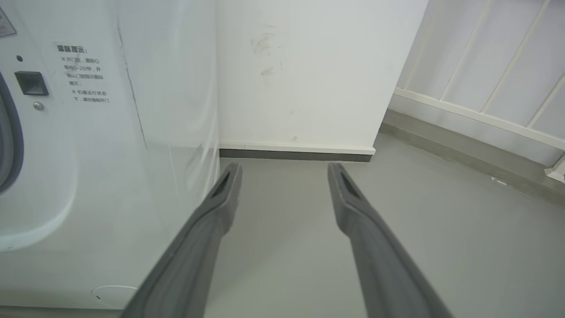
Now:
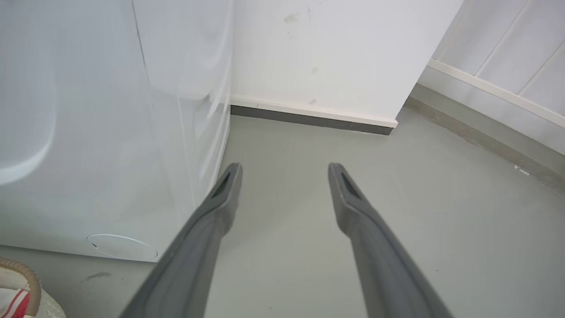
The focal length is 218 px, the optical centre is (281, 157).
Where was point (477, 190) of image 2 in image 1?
[458, 205]
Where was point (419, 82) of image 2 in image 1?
[391, 108]
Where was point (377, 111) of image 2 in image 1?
[355, 142]
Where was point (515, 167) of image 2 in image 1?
[492, 178]
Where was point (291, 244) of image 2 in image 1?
[285, 278]
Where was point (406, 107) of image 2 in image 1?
[383, 133]
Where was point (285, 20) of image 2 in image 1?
[262, 73]
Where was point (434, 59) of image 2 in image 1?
[401, 88]
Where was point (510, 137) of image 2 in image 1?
[482, 150]
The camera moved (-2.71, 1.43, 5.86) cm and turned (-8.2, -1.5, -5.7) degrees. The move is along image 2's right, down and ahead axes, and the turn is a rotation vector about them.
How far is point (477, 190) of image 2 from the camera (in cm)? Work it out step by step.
In image 1: (458, 205)
Lens distortion: too large to triangulate
Depth by eye ≈ 78.8 cm
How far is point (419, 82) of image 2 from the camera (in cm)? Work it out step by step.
In image 1: (391, 108)
Lens distortion: small
Corrected for the turn = (391, 108) rotated by (8.2, 1.5, 5.7) degrees = (409, 85)
Parallax in x = 409 - 419 = -10 px
Pixels from centre = 409 - 281 = 128 px
Depth = (focal length × move right - pixels from centre × move ahead) / parallax = (218 × (-2.71) - 128 × 5.86) / (-10) = (-590.78 - 750.08) / (-10) = -1340.86 / (-10) = 134.1 cm
